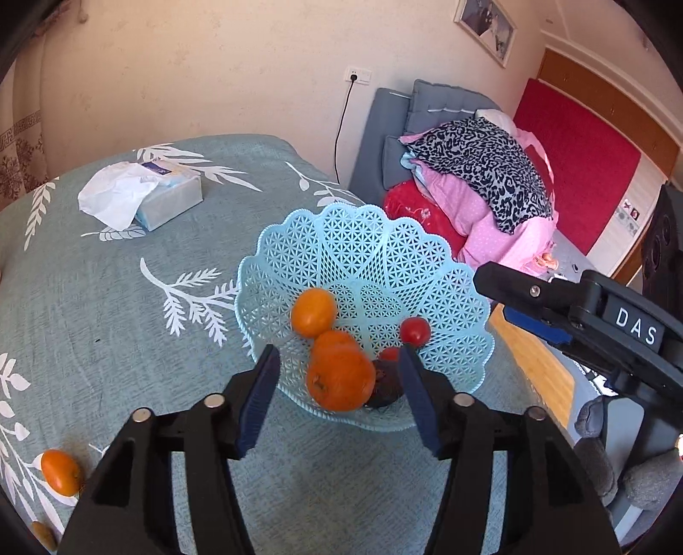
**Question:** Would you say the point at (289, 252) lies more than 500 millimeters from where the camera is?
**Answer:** no

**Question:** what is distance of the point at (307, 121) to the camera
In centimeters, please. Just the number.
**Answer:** 117.5

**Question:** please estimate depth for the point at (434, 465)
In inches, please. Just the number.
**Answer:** 6.4

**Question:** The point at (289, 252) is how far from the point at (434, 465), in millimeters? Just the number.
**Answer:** 228

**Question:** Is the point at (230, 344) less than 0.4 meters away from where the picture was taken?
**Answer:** yes

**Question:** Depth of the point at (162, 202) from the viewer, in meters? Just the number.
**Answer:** 0.249

